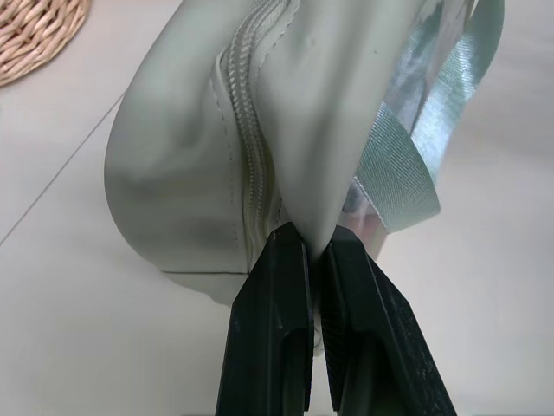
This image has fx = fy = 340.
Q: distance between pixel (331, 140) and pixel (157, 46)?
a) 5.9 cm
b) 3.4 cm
a
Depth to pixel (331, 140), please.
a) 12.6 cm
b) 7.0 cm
b
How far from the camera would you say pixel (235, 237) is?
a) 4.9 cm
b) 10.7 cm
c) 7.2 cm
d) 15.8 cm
b
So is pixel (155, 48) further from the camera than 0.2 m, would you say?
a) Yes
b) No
b
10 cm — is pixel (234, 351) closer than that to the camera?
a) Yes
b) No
a
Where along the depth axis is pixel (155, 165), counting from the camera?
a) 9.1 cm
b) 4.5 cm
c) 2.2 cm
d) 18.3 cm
a
